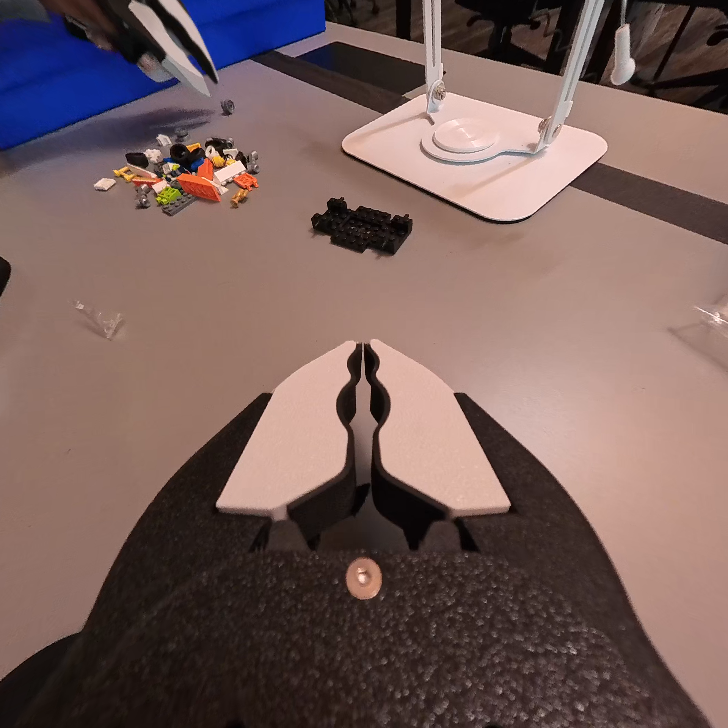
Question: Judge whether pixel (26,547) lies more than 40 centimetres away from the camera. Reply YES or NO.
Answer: NO

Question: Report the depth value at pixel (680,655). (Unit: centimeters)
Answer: 11.6 centimetres

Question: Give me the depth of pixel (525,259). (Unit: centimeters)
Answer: 22.8 centimetres

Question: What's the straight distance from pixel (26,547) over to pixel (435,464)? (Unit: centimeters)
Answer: 22.0 centimetres

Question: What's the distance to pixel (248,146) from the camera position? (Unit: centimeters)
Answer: 35.9 centimetres

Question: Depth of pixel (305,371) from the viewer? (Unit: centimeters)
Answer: 10.6 centimetres

